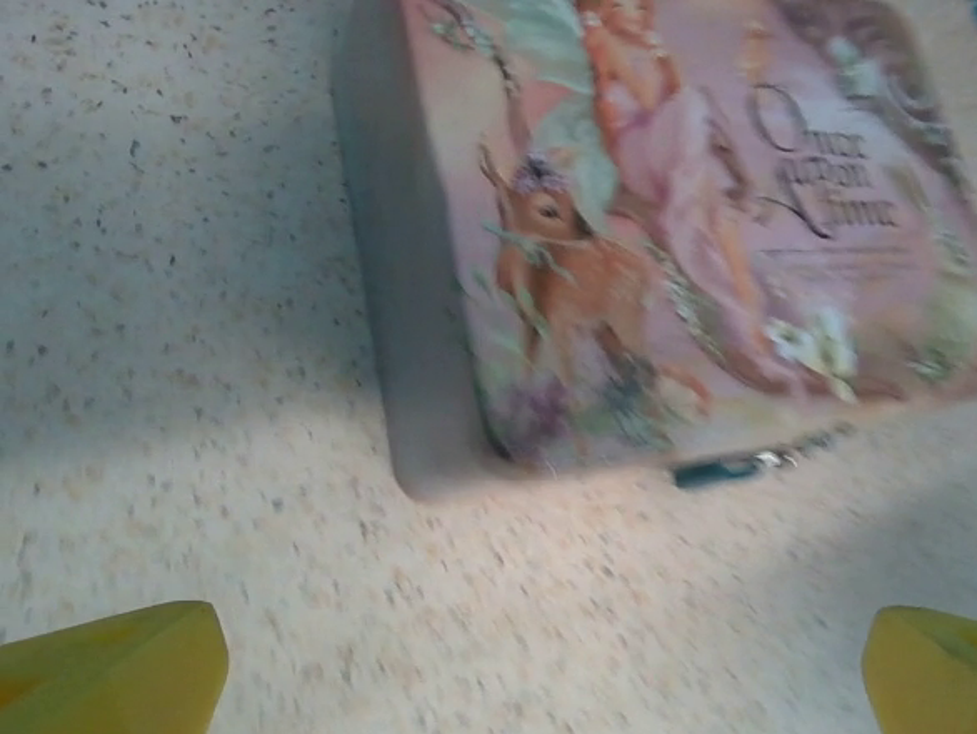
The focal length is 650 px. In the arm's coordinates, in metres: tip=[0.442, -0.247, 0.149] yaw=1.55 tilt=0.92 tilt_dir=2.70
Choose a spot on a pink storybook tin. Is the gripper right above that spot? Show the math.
Pink storybook tin: pixel (669, 232)
Going straight down, the gripper lands at: (349, 630)
Gap right in the picture ≈ 0.062 m
Gap up in the picture ≈ 0.110 m
Picture right, in the arm's axes = (cos(yaw), sin(yaw)) = (cos(1.55), sin(1.55)) = (0.021, 1.000)
Picture up, in the arm's axes = (-sin(yaw), cos(yaw)) = (-1.000, 0.021)
Move = gap right · picture right + gap up · picture up = 0.062 · (0.021, 1.000) + 0.110 · (-1.000, 0.021) = (-0.109, 0.064) m
Goal = tip + move = (0.442, -0.247) + (-0.109, 0.064) = (0.333, -0.183) m
Distance to move = √((-0.109)² + 0.064²) = 0.126 m
Lined up (within 0.02 m)? 0.126 ≥ 0.02, so no
